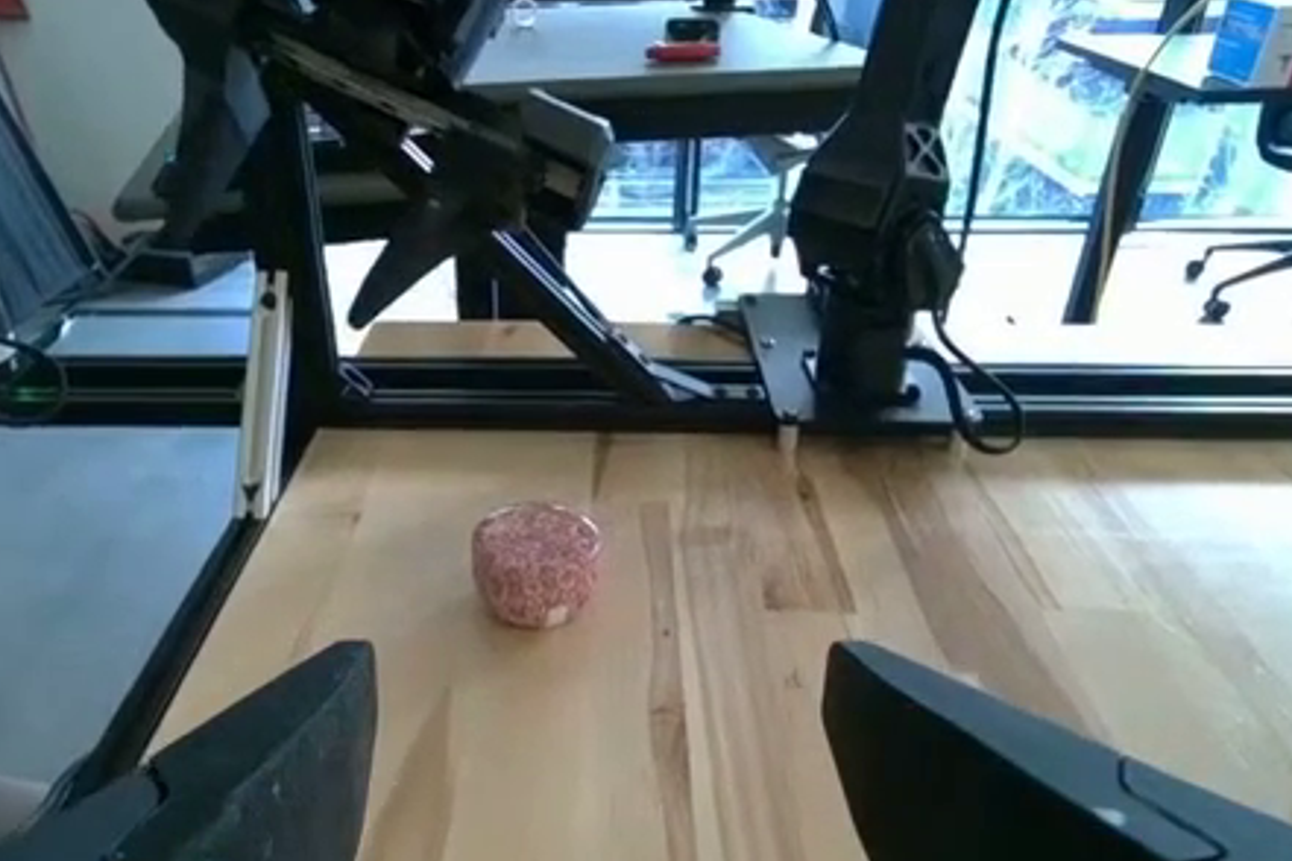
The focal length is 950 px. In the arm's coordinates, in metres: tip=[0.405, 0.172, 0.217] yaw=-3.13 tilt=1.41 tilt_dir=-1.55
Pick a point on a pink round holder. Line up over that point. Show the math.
Pink round holder: at (531, 540)
Going straight down, the gripper lands: below the image
Error right in the image ≈ -0.022 m
Error up in the image ≈ 0.301 m
Image right, in the arm's axes = (cos(yaw), sin(yaw)) = (cos(-3.13), sin(-3.13)) = (-1.000, -0.012)
Image up, in the arm's axes = (-sin(yaw), cos(yaw)) = (0.012, -1.000)
Move = error right * image right + error up * image up = -0.022 * (-1.000, -0.012) + 0.301 * (0.012, -1.000) = (0.026, -0.301) m
Goal = tip + move = (0.405, 0.172) + (0.026, -0.301) = (0.431, -0.129) m
Distance to move = sqrt(0.026^2 + (-0.301)^2) = 0.302 m
Lined up already (within 0.02 m)? 0.302 >= 0.02, so no
